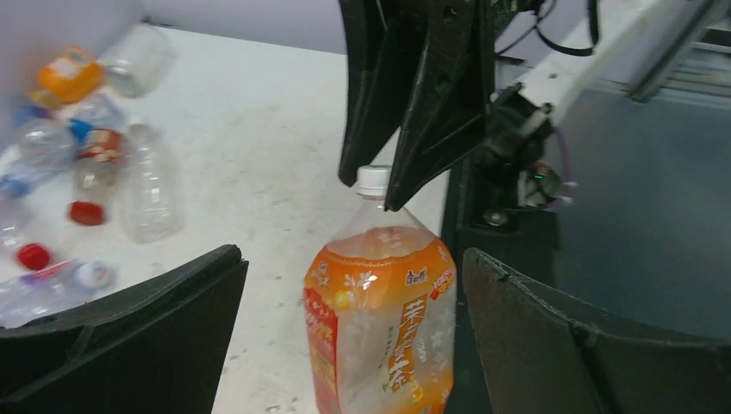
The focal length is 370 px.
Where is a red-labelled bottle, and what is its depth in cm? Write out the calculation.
Location: (97, 166)
Opposite edges: (83, 224), (107, 129)
Apparent size = √((107 - 83)² + (224 - 129)²) = 98 px
Actual size ≈ 14.5 cm
Distance from the camera = focal length × actual size / apparent size = 370 × 14.5 / 98 = 54.7 cm
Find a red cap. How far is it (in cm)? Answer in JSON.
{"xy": [34, 256], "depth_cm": 45.1}
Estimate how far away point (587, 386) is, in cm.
6.4
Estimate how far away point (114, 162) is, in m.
0.535
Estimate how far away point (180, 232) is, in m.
0.518
